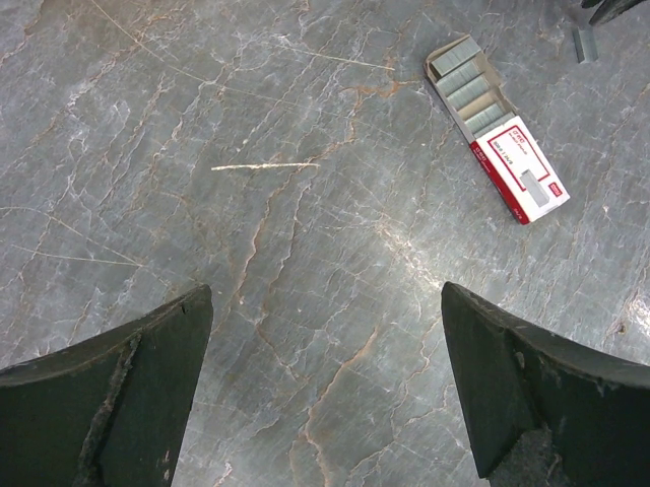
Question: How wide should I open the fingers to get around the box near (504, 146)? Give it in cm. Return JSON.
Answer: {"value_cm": 4.1}

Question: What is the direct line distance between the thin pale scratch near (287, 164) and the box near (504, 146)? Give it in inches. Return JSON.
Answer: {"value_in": 5.9}

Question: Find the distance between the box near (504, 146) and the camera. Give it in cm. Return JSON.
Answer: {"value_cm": 27.3}

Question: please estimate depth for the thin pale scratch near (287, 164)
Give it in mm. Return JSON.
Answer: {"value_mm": 264}

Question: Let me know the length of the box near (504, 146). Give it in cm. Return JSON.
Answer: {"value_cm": 13.6}

